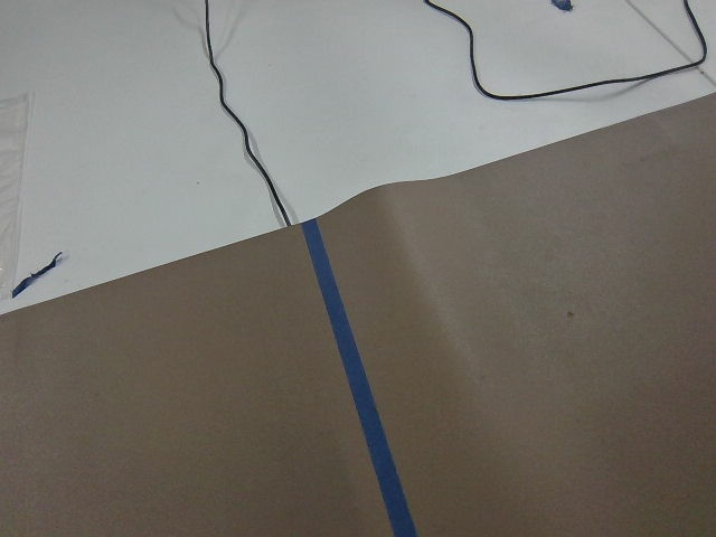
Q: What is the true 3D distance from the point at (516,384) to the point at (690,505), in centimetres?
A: 9.0 centimetres
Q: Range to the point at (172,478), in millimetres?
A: 267 millimetres
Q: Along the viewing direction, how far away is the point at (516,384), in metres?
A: 0.269 metres
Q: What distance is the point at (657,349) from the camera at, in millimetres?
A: 269 millimetres
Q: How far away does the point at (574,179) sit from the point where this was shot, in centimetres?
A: 33.1 centimetres
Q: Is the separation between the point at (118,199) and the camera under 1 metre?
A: Yes
